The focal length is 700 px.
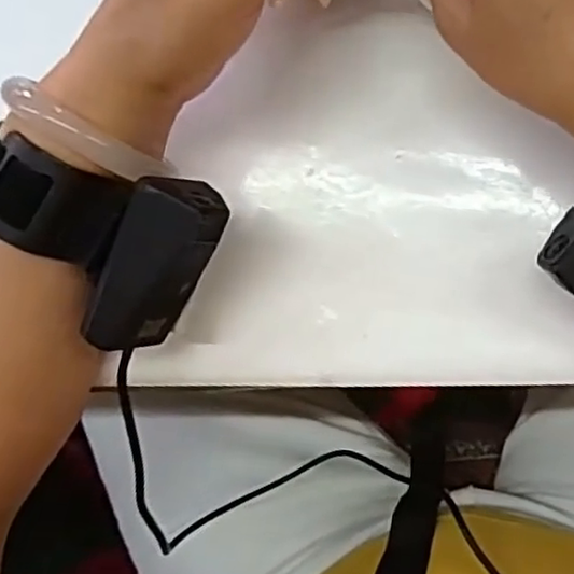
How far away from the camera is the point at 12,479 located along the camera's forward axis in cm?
32.3

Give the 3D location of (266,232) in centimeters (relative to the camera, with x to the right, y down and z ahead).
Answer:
(-0.8, -2.6, 32.3)

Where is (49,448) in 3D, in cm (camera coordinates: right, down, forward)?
(-9.6, 6.5, 33.3)

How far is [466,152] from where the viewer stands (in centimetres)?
29.7

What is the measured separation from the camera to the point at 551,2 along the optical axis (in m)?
0.194

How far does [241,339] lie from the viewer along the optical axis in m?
0.325

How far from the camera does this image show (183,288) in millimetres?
287

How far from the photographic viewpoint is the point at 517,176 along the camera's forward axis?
289mm

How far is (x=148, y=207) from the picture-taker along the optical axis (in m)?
0.268

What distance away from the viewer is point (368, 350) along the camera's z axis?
30.7cm

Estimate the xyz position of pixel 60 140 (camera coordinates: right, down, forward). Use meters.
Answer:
(-0.080, -0.056, 0.274)

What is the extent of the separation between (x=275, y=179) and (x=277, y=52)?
5.9 centimetres

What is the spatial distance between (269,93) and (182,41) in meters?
0.079

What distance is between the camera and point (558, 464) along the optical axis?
1.415 feet

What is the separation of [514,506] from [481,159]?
244 mm
